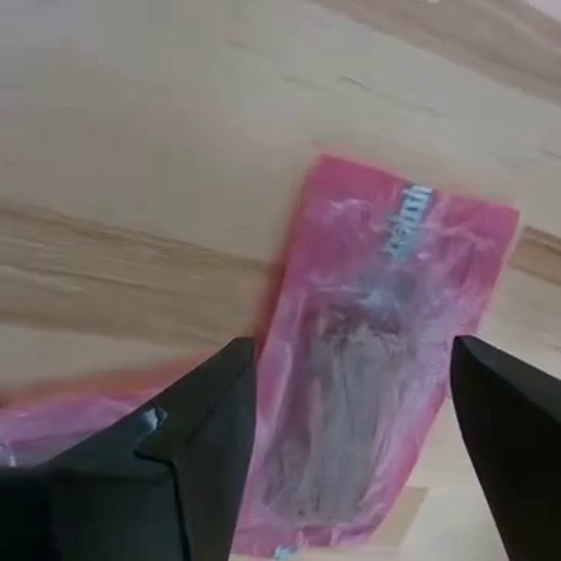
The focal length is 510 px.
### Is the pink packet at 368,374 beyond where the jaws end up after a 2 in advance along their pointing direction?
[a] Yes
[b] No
[b] No

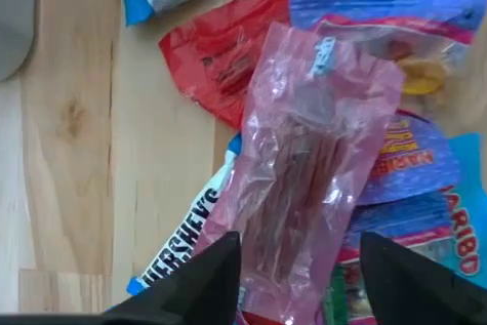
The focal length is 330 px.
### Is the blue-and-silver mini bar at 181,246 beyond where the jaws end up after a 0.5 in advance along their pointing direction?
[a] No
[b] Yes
[b] Yes

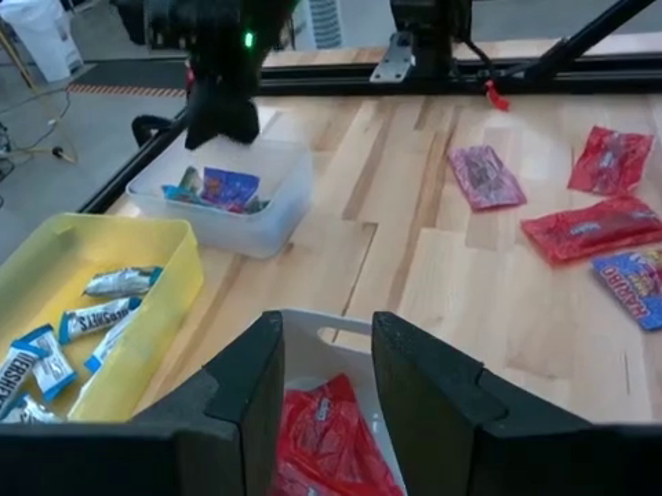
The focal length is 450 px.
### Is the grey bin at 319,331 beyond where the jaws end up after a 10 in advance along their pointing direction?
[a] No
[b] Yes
[a] No

